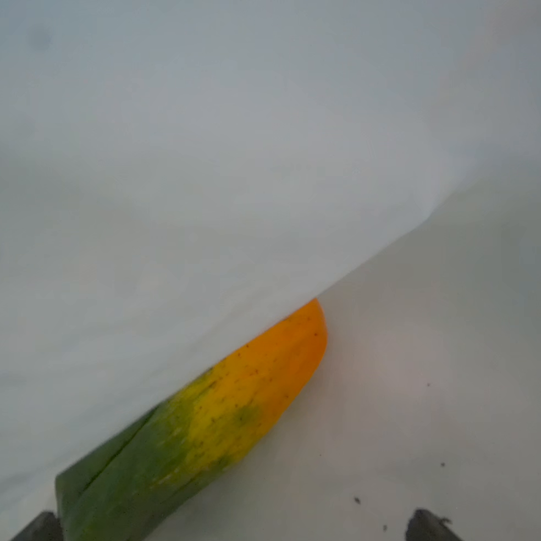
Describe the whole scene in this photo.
A long fruit or vegetable, green at one end and turning yellow and orange toward the other, lies on a pale surface. A white sheet-like material fills the upper part of the view and covers one side of it. A few dark specks are scattered nearby, and dark tips show at the bottom edge.
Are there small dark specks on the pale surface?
Yes, a few small dark specks are scattered on the pale surface.
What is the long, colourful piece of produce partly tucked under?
A white sheet of material
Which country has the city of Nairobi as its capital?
Nairobi is the capital of Kenya.
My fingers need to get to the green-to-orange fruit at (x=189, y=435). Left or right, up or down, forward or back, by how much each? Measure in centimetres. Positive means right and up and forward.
[-1.2, 0.2, 2.9]
